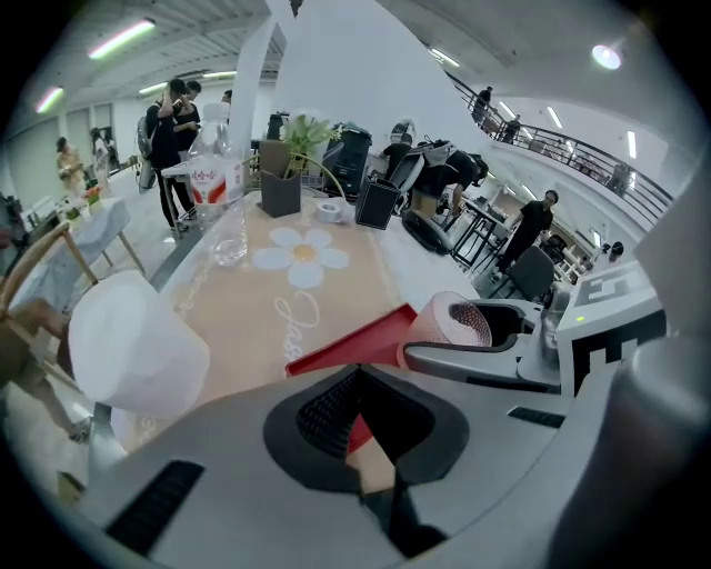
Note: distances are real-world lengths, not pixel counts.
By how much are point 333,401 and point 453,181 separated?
173.2cm

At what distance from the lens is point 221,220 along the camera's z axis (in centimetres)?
17.8

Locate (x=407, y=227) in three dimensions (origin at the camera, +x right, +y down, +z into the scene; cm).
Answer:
(15.9, -17.8, 50.6)

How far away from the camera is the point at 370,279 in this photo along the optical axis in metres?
0.300

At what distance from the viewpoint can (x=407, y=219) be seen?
0.516 meters

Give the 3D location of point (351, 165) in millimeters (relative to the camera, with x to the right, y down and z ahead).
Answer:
(-76, -1659, 2067)

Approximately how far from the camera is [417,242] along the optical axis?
466 mm

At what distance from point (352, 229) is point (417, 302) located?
239 mm

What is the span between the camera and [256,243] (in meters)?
0.283

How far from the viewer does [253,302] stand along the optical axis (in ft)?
0.671

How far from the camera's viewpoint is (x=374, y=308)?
257 mm

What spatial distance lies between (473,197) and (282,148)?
4872 mm

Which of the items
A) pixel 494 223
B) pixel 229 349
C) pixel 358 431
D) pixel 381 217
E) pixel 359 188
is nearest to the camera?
pixel 358 431

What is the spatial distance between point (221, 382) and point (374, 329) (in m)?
0.194

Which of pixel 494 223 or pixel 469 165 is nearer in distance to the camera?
pixel 469 165

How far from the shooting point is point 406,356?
13.1cm

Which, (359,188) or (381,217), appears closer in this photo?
(381,217)

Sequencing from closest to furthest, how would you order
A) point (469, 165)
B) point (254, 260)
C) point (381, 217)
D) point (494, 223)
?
point (254, 260) → point (381, 217) → point (469, 165) → point (494, 223)

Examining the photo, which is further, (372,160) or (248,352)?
(372,160)

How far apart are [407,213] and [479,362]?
51.8cm

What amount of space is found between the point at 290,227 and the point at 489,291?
234.4 cm

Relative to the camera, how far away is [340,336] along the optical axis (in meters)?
0.209

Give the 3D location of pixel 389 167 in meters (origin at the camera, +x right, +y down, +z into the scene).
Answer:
(0.497, -1.786, 2.257)
